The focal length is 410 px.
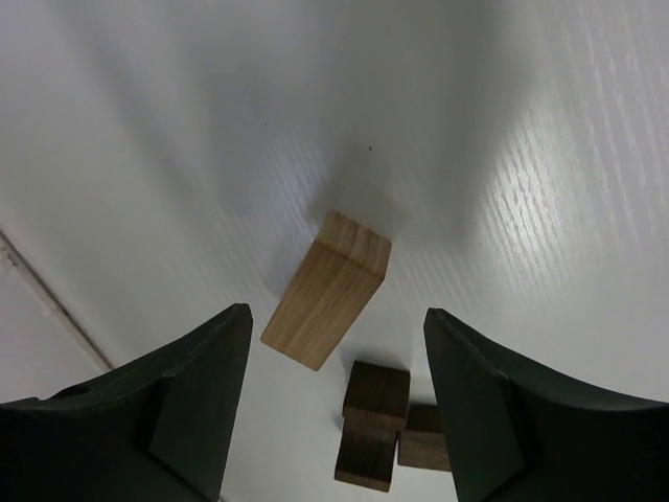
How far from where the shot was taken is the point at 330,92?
6.01 inches

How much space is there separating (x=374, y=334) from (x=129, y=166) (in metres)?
0.138

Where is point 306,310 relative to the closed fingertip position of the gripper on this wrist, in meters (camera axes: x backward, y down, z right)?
(-0.016, 0.000, -0.011)

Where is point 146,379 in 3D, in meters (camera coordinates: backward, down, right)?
(-0.080, 0.024, -0.038)

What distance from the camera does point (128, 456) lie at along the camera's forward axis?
6.4 cm

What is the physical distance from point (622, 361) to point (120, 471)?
199 mm

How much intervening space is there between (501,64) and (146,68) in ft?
0.439

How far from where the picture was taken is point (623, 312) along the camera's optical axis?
6.71 inches

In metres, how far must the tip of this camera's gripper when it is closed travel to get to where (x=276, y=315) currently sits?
0.032

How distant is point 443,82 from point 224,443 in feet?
0.446

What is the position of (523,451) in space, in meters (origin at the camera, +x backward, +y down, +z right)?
(-0.067, 0.032, 0.030)

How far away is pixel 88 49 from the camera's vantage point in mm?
163

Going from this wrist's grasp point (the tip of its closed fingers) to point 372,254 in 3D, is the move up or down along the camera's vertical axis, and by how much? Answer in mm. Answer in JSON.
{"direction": "up", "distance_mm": 22}

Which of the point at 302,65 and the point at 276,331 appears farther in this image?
the point at 276,331

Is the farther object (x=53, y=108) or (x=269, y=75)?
(x=53, y=108)

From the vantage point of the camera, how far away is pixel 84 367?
0.252 meters

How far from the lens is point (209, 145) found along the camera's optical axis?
0.564 ft

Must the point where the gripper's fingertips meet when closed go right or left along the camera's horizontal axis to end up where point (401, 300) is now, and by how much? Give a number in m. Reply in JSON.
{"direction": "right", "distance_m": 0.030}

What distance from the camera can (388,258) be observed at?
0.165 metres

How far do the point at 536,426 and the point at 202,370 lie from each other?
7.2cm

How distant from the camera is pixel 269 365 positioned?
8.89 inches

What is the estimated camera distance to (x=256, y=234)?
0.188 meters

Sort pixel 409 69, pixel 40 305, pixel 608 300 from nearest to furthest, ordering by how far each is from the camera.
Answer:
1. pixel 409 69
2. pixel 608 300
3. pixel 40 305

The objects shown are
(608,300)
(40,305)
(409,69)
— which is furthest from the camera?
(40,305)

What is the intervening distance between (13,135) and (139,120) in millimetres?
69

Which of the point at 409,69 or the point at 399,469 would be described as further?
the point at 399,469

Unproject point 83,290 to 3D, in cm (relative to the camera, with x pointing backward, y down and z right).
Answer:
(-22.7, 1.9, -14.4)
